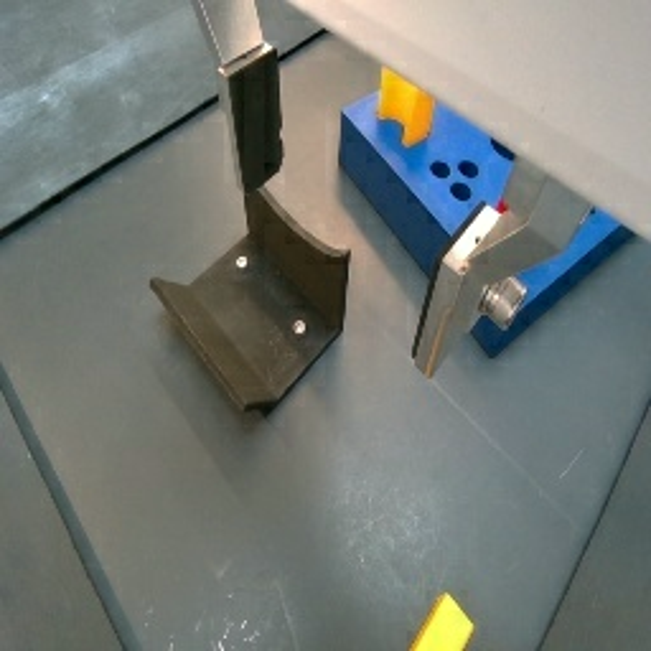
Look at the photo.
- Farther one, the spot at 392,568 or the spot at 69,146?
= spot at 69,146
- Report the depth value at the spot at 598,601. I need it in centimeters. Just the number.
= 23.7
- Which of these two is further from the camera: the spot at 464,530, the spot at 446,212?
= spot at 446,212
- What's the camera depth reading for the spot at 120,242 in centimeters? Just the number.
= 38.5
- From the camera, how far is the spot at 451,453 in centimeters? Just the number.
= 29.8
